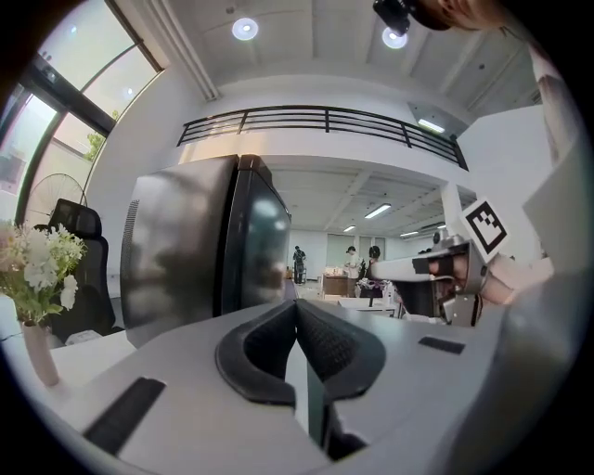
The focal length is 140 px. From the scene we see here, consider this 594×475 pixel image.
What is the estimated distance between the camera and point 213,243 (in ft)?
0.602

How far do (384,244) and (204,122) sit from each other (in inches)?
287.17

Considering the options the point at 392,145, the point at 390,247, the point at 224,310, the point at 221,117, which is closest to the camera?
the point at 224,310

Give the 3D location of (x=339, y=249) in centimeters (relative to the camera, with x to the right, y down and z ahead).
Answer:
(186.9, 68.8, 574.9)

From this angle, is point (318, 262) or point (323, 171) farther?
point (318, 262)

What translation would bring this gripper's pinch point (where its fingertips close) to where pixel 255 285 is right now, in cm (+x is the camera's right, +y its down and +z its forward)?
(-7.7, 3.8, 12.0)

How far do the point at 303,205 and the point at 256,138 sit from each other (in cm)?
251.9

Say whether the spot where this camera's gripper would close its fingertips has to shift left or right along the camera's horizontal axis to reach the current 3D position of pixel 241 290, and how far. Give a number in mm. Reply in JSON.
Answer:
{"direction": "left", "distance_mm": 85}

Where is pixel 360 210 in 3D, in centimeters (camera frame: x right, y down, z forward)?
(197.2, -69.1, 395.5)

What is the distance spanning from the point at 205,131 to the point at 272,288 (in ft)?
11.009

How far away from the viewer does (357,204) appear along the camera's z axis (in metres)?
3.632

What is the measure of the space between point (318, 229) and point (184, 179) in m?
5.691

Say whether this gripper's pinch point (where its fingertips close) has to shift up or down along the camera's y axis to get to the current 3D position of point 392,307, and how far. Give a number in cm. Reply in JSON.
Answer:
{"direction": "down", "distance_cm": 89.2}

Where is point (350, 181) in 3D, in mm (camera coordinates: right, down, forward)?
(1131, -1062, 2658)

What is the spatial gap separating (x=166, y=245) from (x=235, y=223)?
0.147 metres

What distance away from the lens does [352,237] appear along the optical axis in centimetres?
569.3

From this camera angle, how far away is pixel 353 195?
2938 millimetres

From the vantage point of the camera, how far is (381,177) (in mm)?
2347

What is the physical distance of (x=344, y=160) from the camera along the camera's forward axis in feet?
5.579

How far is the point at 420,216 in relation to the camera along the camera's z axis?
12.201 feet

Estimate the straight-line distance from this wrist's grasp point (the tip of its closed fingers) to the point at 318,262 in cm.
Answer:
603.9

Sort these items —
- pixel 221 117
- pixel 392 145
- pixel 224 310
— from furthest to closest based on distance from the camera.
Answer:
1. pixel 221 117
2. pixel 392 145
3. pixel 224 310

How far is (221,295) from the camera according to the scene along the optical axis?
0.575 ft

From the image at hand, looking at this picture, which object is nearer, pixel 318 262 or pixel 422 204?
pixel 422 204

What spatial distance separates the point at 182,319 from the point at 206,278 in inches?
3.85

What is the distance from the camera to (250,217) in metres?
0.203

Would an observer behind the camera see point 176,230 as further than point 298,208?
No
